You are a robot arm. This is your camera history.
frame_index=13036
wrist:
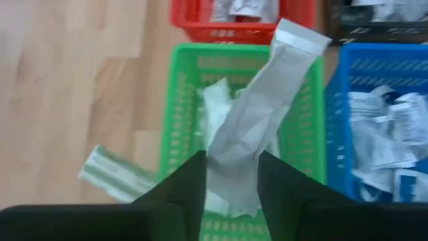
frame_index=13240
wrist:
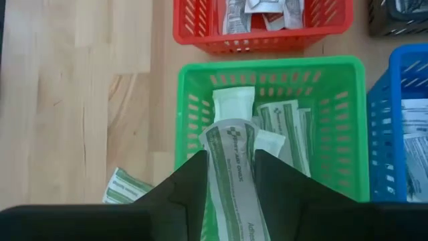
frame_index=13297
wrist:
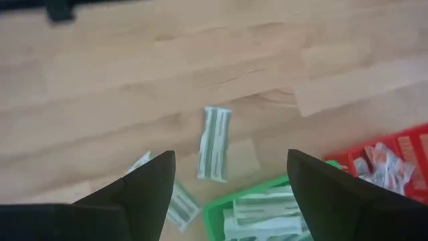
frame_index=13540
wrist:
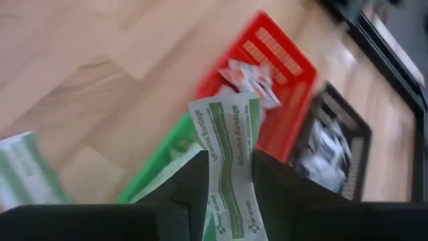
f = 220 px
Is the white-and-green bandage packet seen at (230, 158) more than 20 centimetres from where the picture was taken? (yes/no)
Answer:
No
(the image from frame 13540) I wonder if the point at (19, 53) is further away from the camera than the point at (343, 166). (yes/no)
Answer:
No
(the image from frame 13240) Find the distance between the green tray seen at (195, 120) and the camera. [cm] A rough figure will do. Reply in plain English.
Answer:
I'd estimate 16 centimetres.
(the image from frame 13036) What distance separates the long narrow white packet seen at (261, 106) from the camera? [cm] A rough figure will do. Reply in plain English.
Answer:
Roughly 10 centimetres from the viewpoint.
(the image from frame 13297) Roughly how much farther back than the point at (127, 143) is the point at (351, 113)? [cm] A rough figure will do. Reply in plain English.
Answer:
It's 7 centimetres deeper.
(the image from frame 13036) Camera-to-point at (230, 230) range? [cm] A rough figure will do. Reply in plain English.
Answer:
That's 19 centimetres.
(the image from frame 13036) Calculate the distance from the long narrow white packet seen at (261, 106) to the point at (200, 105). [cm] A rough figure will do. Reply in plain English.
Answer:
That's roughly 12 centimetres.
